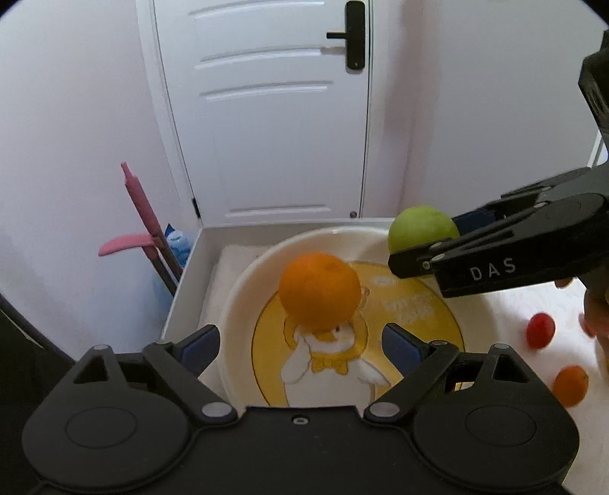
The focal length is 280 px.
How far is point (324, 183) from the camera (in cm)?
119.3
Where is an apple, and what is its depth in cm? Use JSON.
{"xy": [423, 224], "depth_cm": 17.1}
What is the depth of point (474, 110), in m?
0.563
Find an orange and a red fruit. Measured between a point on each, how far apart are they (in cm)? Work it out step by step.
Orange: pixel (320, 293), depth ≈ 18.1 cm
Red fruit: pixel (540, 329), depth ≈ 17.4 cm
Gap across the image ≈ 19.7 cm
Depth gap = 18.1 - 17.4 = 0.7 cm
Total distance = √(gap across the image² + depth gap²) = √(19.7² + 0.7²) = 19.7 cm
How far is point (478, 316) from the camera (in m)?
0.186
